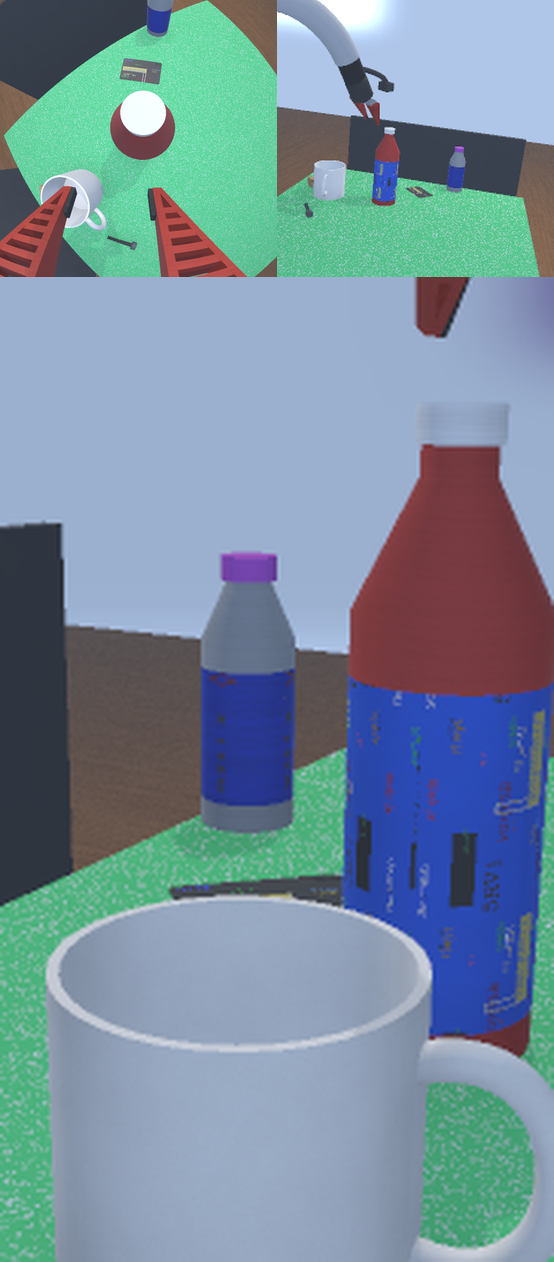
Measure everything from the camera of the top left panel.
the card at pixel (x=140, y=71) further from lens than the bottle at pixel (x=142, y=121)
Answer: Yes
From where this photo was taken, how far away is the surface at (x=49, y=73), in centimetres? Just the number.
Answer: 64.4
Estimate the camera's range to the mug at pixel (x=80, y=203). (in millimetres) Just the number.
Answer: 317
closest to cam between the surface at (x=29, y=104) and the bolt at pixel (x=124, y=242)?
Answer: bolt at pixel (x=124, y=242)
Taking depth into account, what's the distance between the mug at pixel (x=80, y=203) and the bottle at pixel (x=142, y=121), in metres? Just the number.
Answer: 0.286
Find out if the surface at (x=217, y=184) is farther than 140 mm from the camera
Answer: Yes
